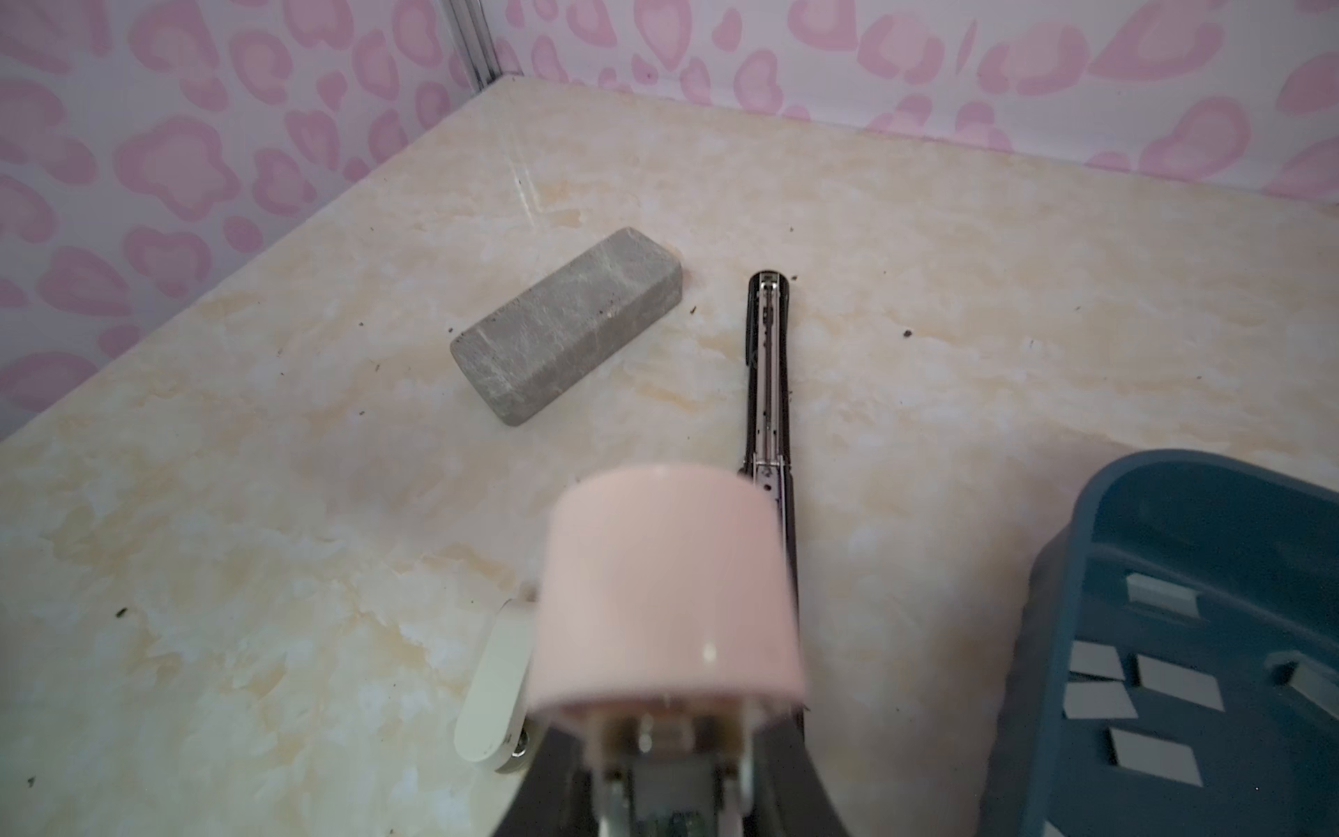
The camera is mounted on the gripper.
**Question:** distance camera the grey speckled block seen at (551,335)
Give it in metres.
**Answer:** Maybe 0.304m.

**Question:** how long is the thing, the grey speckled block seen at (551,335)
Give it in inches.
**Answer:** About 6.2in.

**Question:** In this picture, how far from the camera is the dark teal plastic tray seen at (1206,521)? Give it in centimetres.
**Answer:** Looks like 19.7cm.

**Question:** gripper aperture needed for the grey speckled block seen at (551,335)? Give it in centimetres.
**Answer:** 7.1cm or so.

